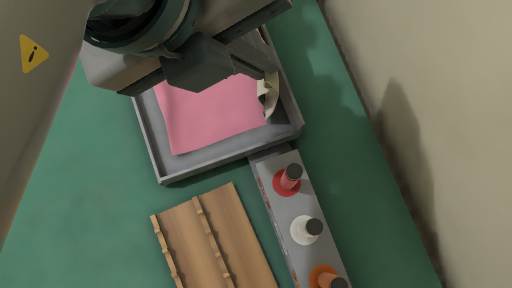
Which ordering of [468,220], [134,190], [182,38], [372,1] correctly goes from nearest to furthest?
[182,38], [468,220], [372,1], [134,190]

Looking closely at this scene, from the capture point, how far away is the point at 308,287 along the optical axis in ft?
1.421

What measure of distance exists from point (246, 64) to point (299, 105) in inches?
6.77

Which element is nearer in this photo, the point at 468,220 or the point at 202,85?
the point at 202,85

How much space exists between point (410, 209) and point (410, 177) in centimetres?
5.3

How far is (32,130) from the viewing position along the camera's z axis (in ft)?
0.459

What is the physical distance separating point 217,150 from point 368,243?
0.664ft

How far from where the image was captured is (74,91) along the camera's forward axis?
0.527m

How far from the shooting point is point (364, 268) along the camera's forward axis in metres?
0.487

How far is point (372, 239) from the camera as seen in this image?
494 millimetres

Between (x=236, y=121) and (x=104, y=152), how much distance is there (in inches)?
6.25

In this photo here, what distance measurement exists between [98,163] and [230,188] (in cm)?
15.7

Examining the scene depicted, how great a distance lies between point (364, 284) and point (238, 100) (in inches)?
10.00

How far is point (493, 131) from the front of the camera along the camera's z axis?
0.325m

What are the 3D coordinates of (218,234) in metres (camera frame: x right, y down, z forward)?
(-0.042, 0.101, 0.486)

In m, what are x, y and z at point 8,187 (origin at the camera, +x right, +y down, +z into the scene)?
(-0.076, 0.013, 0.134)

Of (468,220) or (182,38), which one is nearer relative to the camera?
(182,38)

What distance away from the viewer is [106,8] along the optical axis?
17.5 cm

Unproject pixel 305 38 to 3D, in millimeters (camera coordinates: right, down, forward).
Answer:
(62, -133, 549)

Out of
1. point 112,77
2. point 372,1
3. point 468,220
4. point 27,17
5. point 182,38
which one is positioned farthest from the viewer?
point 372,1

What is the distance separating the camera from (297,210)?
1.478 feet

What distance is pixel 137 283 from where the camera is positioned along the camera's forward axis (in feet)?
1.569

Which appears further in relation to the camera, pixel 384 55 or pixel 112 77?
pixel 384 55
